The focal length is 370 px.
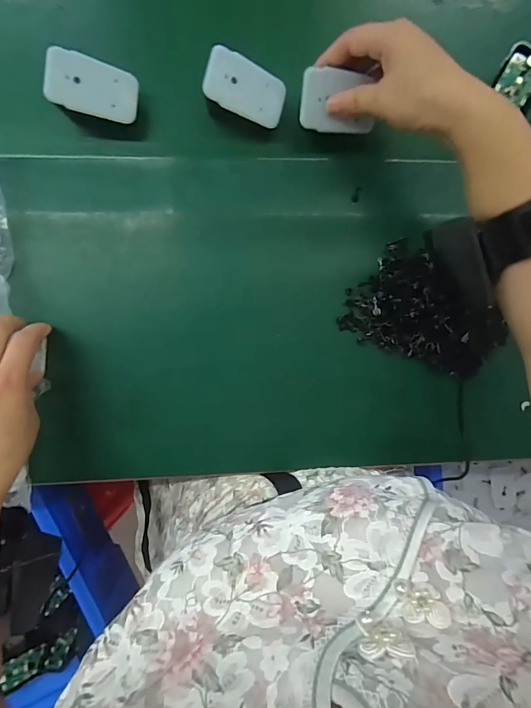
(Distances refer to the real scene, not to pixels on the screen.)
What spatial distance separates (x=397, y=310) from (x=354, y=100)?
18.2cm

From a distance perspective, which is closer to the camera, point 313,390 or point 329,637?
point 329,637

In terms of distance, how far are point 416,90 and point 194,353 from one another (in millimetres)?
320

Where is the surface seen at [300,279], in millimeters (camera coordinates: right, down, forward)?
(43, -92, 454)

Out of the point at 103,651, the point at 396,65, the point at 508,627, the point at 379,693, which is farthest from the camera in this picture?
the point at 396,65

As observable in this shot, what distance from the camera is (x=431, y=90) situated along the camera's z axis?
257mm

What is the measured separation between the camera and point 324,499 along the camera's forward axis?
236 mm

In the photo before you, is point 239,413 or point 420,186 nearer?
point 420,186

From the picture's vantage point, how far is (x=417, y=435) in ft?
1.356

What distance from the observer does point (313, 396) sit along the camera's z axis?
0.467 m

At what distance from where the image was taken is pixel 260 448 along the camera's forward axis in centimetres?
45.5

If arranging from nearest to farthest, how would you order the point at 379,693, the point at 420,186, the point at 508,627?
the point at 379,693, the point at 508,627, the point at 420,186

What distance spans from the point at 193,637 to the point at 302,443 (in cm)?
28.0

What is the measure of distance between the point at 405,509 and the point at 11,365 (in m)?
0.286

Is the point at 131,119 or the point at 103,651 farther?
the point at 131,119

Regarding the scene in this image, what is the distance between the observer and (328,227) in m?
0.430

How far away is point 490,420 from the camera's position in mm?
359

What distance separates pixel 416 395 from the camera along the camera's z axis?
419mm

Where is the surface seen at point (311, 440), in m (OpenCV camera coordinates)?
(0.058, 0.108, 0.458)

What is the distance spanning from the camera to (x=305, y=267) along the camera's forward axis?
0.450m

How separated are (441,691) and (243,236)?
0.403m

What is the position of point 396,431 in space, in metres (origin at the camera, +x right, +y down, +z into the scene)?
(0.153, 0.090, 0.427)

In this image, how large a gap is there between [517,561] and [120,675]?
0.205 m
